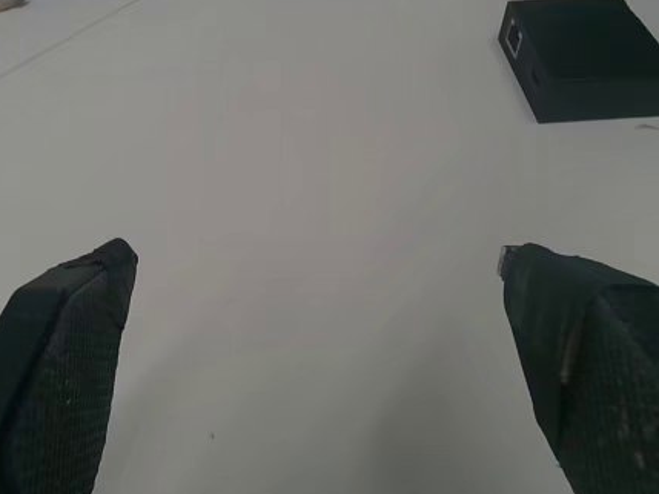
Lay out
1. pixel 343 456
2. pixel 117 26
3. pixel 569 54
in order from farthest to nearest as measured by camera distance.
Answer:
pixel 117 26
pixel 569 54
pixel 343 456

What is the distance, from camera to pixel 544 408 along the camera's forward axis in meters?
0.090

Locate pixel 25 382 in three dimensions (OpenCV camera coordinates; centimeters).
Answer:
(-3.1, 1.4, 6.1)

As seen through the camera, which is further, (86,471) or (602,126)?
(602,126)

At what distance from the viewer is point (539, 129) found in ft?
0.717

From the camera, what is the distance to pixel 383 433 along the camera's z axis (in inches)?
5.20

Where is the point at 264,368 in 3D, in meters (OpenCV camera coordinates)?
(-0.016, 0.029, 0.146)

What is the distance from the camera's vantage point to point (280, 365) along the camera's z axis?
0.483 ft

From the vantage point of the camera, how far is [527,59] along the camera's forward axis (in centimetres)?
22.3

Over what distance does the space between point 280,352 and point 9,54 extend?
0.213m

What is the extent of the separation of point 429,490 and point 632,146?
149 millimetres

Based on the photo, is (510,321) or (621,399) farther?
(510,321)

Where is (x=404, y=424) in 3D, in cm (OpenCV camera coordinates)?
(1.6, 3.7, 13.2)

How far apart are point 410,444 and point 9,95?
8.65 inches

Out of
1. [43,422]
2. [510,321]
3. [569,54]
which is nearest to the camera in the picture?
[43,422]

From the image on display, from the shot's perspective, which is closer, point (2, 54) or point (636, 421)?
point (636, 421)

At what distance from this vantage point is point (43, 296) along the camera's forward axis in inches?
2.87

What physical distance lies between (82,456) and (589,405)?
0.208ft

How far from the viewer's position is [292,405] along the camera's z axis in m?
0.140

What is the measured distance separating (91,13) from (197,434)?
23.7cm

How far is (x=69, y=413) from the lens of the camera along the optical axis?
71mm

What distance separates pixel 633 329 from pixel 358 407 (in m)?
0.077

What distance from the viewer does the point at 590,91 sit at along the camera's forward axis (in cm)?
21.0
